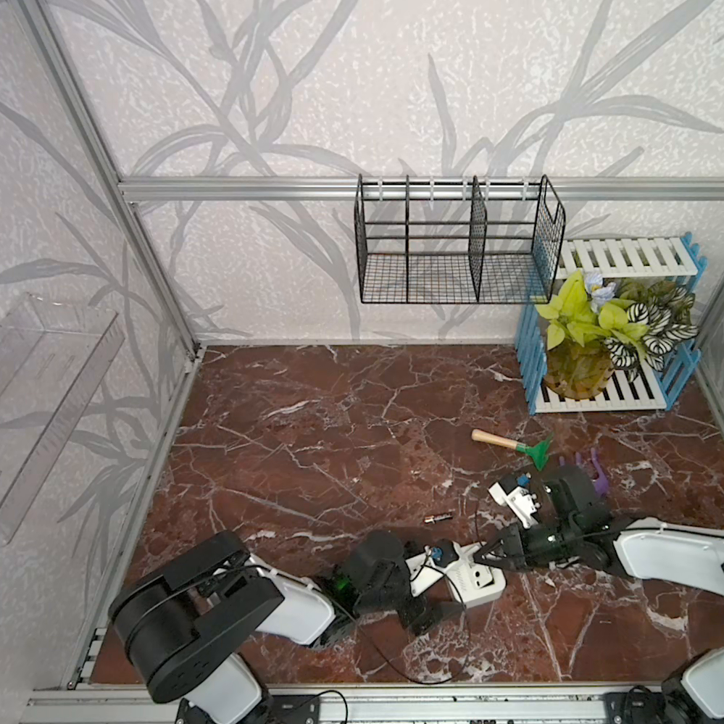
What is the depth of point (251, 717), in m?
0.647
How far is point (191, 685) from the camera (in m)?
0.466
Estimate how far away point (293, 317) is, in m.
1.221
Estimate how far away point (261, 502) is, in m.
0.980
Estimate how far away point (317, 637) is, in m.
0.637
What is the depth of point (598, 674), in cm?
79.6
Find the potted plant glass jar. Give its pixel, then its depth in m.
(602, 330), 0.917 m
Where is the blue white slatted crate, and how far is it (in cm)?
(654, 385), 113.4 cm
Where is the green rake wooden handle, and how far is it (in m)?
(538, 451), 1.045 m
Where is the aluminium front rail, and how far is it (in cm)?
(359, 723), 76.6 cm
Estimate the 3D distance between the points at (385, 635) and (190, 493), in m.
0.449
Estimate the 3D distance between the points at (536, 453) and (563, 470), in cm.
27.5
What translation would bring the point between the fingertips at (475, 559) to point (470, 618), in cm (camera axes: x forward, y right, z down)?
-0.3, -0.7, 9.3
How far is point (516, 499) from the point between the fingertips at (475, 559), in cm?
11.7
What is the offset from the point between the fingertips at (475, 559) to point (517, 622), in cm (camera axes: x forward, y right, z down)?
-0.7, 6.7, 9.8
